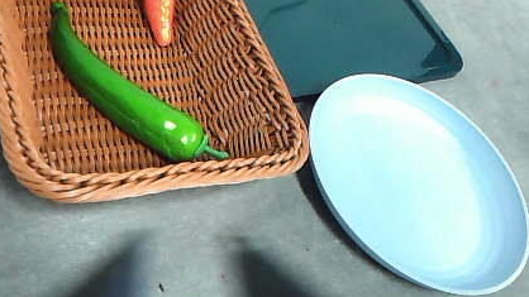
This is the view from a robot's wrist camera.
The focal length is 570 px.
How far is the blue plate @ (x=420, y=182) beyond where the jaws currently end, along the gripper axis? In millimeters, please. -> 317 mm
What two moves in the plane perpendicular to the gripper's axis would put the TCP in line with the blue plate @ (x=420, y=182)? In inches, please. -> right 7.5 in, down 5.3 in
